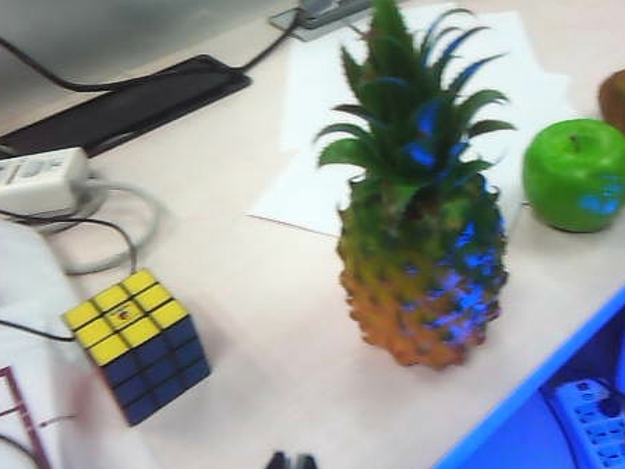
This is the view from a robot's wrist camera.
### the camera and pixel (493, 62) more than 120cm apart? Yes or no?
No

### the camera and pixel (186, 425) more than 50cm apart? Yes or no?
No

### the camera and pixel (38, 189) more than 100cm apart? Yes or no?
No

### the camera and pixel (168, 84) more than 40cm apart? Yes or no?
Yes

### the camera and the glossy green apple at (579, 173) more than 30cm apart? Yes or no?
Yes

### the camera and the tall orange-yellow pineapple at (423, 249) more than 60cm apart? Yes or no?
No

